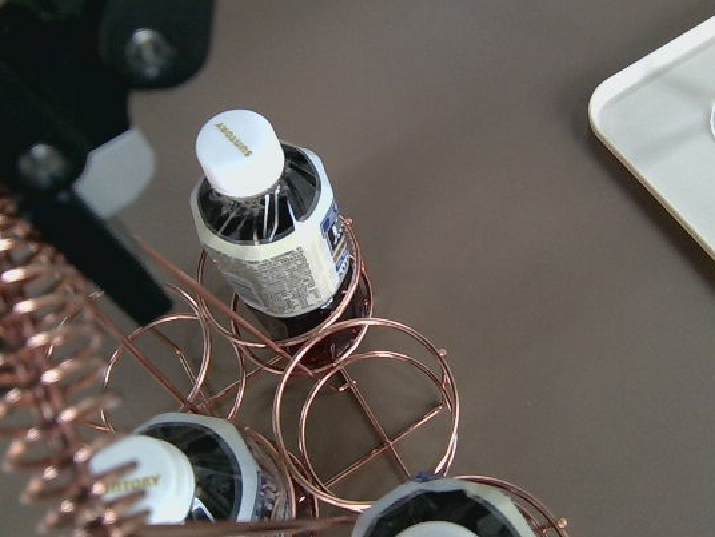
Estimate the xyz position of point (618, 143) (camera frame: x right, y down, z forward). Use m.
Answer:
(0.188, -0.090, 0.437)

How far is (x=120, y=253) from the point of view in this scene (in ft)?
0.433

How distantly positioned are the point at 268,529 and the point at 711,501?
0.277 metres

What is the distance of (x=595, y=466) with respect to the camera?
0.362 meters

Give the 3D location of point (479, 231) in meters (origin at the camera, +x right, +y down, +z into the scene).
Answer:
(0.086, -0.026, 0.431)

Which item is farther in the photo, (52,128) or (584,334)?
(584,334)

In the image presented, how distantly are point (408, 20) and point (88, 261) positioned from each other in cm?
44.7

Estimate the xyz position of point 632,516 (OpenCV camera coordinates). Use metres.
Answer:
(0.158, 0.142, 0.349)

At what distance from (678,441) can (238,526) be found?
0.288 metres

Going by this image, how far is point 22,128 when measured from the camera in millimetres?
98

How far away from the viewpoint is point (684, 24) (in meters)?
0.467

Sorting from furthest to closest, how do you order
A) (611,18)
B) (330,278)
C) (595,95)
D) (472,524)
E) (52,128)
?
(611,18) > (595,95) > (330,278) > (472,524) > (52,128)

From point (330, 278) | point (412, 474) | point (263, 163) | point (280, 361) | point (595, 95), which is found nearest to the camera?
point (263, 163)

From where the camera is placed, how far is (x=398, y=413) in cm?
39.4

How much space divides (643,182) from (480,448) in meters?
0.214

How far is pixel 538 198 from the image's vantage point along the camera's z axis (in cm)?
43.3

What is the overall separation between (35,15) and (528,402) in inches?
13.73

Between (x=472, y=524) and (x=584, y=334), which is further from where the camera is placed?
(x=584, y=334)

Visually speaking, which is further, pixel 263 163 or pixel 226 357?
pixel 226 357

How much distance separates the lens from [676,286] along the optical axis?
393mm

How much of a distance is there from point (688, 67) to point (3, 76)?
0.483 meters

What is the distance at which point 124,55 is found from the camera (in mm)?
92

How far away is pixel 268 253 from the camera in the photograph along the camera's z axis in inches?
10.01
